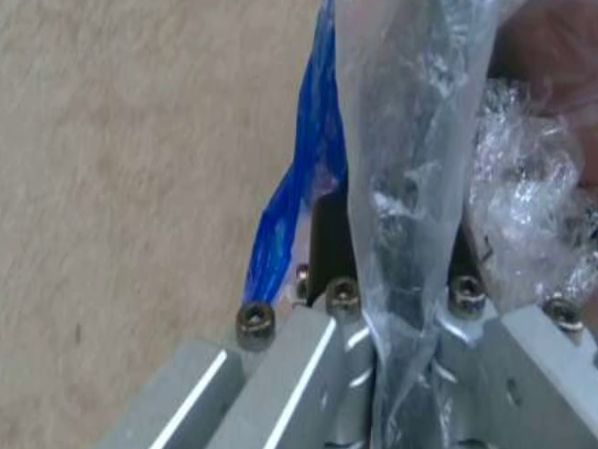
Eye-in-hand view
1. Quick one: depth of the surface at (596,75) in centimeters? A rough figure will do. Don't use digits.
Eighteen centimetres
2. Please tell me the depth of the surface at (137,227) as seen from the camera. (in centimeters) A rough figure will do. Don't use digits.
Forty-four centimetres
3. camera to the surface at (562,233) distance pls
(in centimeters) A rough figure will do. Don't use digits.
Nineteen centimetres
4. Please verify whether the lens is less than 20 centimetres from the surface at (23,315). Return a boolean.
False
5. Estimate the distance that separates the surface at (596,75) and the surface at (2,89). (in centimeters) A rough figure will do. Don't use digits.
Forty-eight centimetres
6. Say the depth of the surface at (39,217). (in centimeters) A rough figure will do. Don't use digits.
Forty-three centimetres
